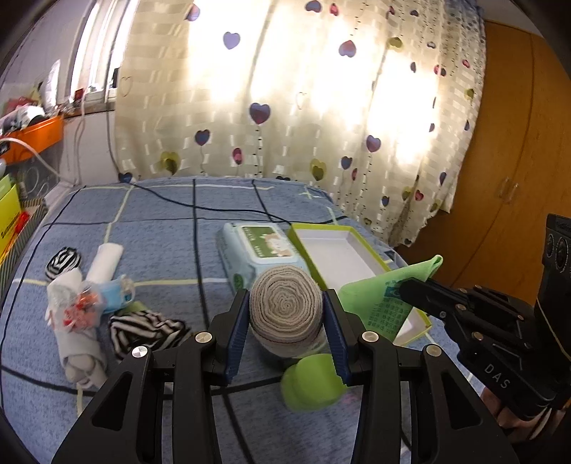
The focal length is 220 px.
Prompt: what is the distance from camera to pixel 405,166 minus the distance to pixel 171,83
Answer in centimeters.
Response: Pixel 405,166 sits 39.5 centimeters further back.

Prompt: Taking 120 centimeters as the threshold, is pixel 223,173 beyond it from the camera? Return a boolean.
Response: False

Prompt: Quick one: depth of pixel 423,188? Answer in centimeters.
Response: 82.5 centimeters from the camera.

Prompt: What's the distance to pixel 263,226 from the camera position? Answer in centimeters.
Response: Roughly 33.9 centimeters from the viewpoint.

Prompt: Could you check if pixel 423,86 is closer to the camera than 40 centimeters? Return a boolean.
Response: False

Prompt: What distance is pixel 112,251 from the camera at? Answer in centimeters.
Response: About 25.7 centimeters from the camera.

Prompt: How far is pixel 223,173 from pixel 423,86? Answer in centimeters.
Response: 81.5 centimeters or so.

